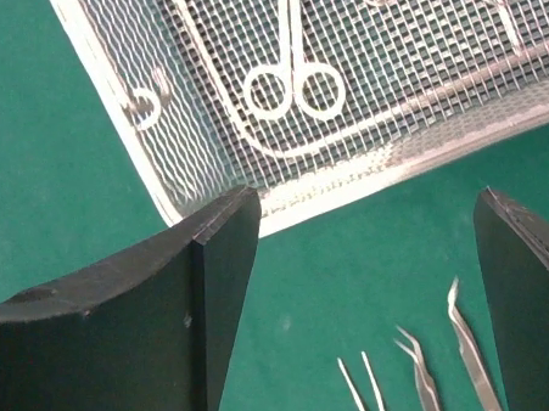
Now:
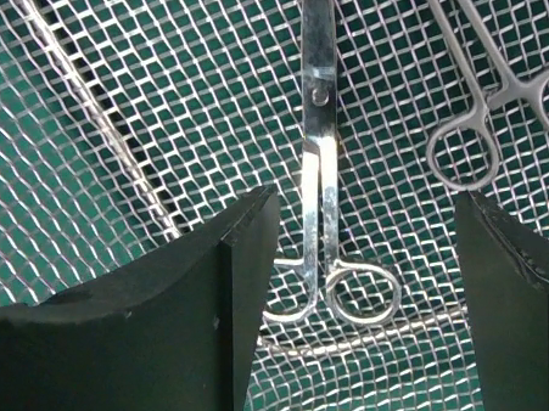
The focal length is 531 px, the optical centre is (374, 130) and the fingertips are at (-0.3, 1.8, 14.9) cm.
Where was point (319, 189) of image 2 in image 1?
[288, 12]
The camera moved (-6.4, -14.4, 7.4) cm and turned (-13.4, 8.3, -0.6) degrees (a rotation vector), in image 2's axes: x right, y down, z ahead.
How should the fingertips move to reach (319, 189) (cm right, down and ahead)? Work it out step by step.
Match in image 1: (288, 12)
Lens distortion: small
Corrected for the turn = (288, 12) rotated by (13.4, -8.3, 0.6) degrees = (197, -137)
Disparity in y = -137 - 189 = -326 px
Pixels from centre = -137 - 130 = -267 px
Depth = (focal length · move down - pixels from centre · move ahead) / disparity = (531 · (-14.4) - (-267) · 7.4) / (-326) = (-7646.4 - (-1975.8)) / (-326) = -5670.6 / (-326) = 17.4 cm
Right of the camera = (x - centre x) · depth / focal length = (319 - 374) · 17.4 / 531 = -1.8 cm
Down from the camera = (y - centre y) · depth / focal length = (189 - 130) · 17.4 / 531 = 1.9 cm
From the fingertips = (right, down, depth) - fingertips = (-1.8, 1.9, 17.4) - (-0.3, 1.8, 14.9) = (-1.5, 0.1, 2.5) cm
Between the fingers? no
